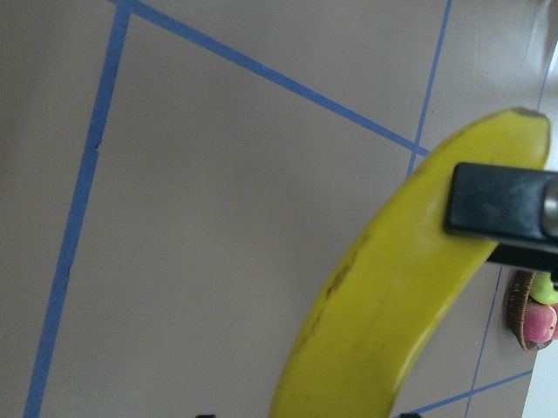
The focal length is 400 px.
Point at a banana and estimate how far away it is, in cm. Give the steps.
Pixel: (377, 313)
Endpoints: (360, 237), (456, 297)
Size in pixels = sqrt((456 - 360)^2 + (297 - 237)^2) = 113 px
Physical size: about 3.3 cm
Distance from the camera = focal length * physical size / size in pixels = 400 * 3.3 / 113 = 11.7 cm
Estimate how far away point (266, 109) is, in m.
0.37
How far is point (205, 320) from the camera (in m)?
0.37
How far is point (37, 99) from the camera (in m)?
0.26
